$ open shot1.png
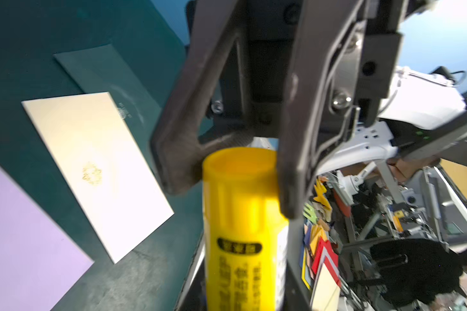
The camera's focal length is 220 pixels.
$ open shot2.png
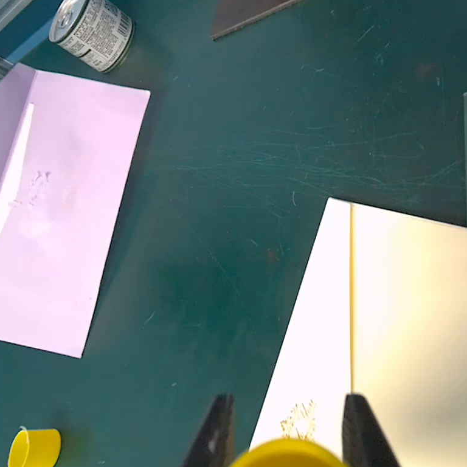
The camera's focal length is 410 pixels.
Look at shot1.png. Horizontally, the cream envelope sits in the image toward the left.
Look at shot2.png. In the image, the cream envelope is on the right.
